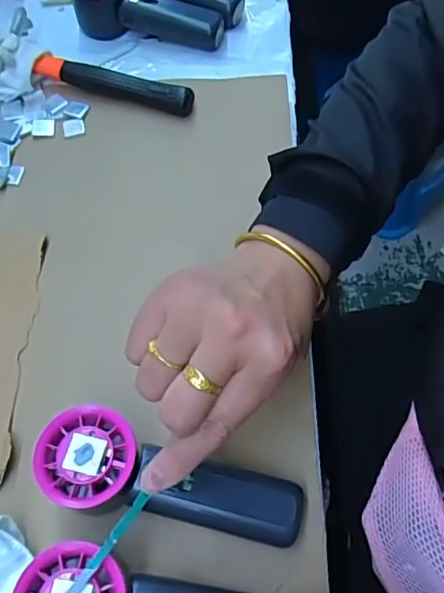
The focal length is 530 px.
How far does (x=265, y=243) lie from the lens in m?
0.315

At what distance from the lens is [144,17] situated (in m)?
0.532

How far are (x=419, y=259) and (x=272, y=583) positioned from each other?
1048 mm

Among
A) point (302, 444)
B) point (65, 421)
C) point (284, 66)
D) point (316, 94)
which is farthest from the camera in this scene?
point (316, 94)

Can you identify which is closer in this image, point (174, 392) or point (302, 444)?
point (174, 392)

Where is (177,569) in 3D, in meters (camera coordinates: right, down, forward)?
(-0.027, 0.165, 0.330)

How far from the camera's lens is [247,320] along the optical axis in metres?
0.256

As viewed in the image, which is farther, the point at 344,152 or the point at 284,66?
the point at 284,66

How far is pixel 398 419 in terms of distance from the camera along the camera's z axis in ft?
1.741

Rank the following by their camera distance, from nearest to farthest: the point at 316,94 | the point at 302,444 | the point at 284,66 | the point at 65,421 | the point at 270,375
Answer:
the point at 270,375, the point at 65,421, the point at 302,444, the point at 284,66, the point at 316,94

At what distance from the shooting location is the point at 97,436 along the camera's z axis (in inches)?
12.48

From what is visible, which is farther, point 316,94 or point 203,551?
point 316,94

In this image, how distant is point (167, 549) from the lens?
334 mm

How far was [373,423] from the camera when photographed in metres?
0.540

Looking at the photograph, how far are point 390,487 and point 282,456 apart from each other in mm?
92

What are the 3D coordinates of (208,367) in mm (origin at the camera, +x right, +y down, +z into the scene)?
(-6, 34, 259)

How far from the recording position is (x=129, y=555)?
330 millimetres

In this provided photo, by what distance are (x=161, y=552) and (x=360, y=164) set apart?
0.267 m

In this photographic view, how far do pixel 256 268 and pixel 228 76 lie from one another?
12.08 inches

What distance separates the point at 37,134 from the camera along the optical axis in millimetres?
498

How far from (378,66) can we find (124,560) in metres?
0.349

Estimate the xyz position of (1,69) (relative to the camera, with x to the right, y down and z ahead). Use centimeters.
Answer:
(-20.8, -21.4, 50.2)

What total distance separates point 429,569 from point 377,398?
0.662 ft
